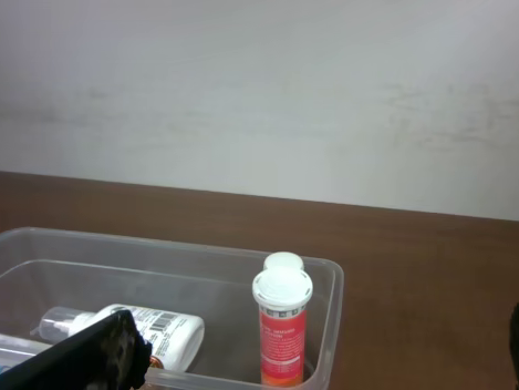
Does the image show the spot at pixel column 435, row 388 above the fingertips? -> no
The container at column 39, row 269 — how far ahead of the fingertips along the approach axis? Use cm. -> 22.0
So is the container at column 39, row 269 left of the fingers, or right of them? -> left
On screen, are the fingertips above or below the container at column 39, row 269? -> below
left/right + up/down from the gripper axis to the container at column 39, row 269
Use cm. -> left by 27.2 / down by 14.2
